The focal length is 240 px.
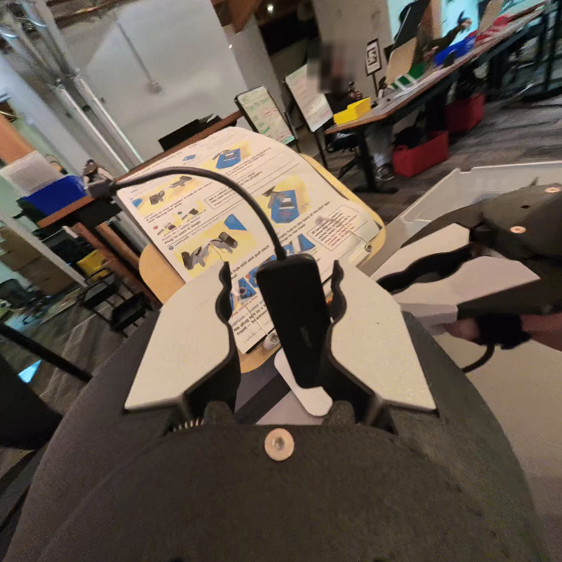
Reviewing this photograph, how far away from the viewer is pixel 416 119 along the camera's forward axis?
2.85 meters

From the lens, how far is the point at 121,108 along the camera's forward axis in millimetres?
3307

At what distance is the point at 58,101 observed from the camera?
2.97 metres

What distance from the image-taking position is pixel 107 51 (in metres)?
3.08

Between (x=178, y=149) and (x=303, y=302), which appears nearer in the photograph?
(x=303, y=302)

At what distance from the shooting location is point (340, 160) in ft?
13.10

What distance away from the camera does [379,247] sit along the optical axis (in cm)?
37.6

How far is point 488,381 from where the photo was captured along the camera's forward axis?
0.32m

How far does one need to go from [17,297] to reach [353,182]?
671.8 centimetres

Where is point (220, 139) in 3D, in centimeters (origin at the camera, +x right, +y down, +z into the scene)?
(-12.6, -29.5, 49.1)

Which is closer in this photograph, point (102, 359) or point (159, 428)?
point (159, 428)

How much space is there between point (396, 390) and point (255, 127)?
147.3cm

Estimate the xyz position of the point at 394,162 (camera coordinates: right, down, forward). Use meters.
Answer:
(1.215, -1.272, 2.526)

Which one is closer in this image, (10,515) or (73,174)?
(10,515)

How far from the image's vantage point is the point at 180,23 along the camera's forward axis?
3357mm

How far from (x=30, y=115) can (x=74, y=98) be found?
77.2cm

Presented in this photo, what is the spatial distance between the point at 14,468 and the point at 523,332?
1731 millimetres
